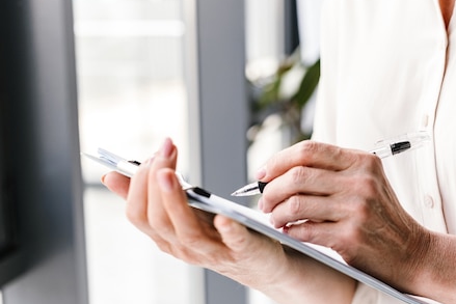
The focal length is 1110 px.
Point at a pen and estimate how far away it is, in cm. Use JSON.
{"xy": [380, 153], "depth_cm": 81.4}
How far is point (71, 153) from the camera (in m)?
1.06
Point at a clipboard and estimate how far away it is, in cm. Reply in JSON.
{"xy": [297, 245], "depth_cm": 67.6}
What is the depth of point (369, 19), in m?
0.95
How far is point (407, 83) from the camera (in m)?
0.90
